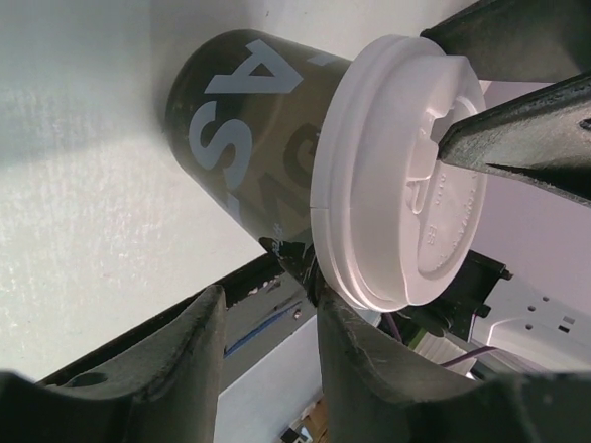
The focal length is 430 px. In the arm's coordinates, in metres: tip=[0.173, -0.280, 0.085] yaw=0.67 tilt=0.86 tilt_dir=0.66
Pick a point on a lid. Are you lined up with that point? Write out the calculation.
Lid: at (390, 192)
Spot straight below the gripper: (126, 189)
Gap right in the picture ≈ 0.019 m
Gap up in the picture ≈ 0.050 m
Picture right, in the arm's axes = (cos(yaw), sin(yaw)) = (cos(0.67), sin(0.67)) = (0.784, 0.621)
Picture up, in the arm's axes = (-sin(yaw), cos(yaw)) = (-0.621, 0.784)
Move = gap right * picture right + gap up * picture up = 0.019 * (0.784, 0.621) + 0.050 * (-0.621, 0.784) = (-0.016, 0.051) m
Target = tip + move = (0.173, -0.280) + (-0.016, 0.051) = (0.157, -0.229) m
Distance to move = sqrt((-0.016)^2 + 0.051^2) = 0.053 m
Lined up (within 0.02 m)? 0.053 >= 0.02, so no
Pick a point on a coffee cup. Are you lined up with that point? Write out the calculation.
Coffee cup: at (248, 131)
Spot straight below the gripper: (126, 189)
Gap right in the picture ≈ 0.021 m
Gap up in the picture ≈ 0.043 m
Picture right, in the arm's axes = (cos(yaw), sin(yaw)) = (cos(0.67), sin(0.67)) = (0.784, 0.621)
Picture up, in the arm's axes = (-sin(yaw), cos(yaw)) = (-0.621, 0.784)
Move = gap right * picture right + gap up * picture up = 0.021 * (0.784, 0.621) + 0.043 * (-0.621, 0.784) = (-0.010, 0.047) m
Target = tip + move = (0.173, -0.280) + (-0.010, 0.047) = (0.163, -0.233) m
Distance to move = sqrt((-0.010)^2 + 0.047^2) = 0.048 m
Lined up (within 0.02 m)? 0.048 >= 0.02, so no
